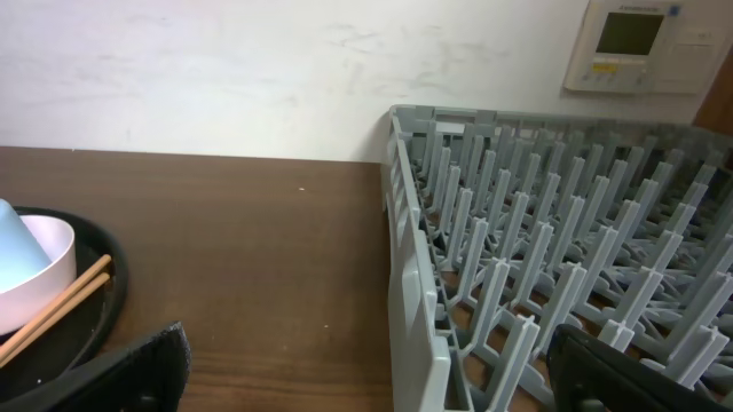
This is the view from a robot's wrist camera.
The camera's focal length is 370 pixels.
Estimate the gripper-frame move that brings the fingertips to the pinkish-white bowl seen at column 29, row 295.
252 mm to the left, 107 mm down, 150 mm forward
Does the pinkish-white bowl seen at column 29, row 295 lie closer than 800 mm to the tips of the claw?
yes
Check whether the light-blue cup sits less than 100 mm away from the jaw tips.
no
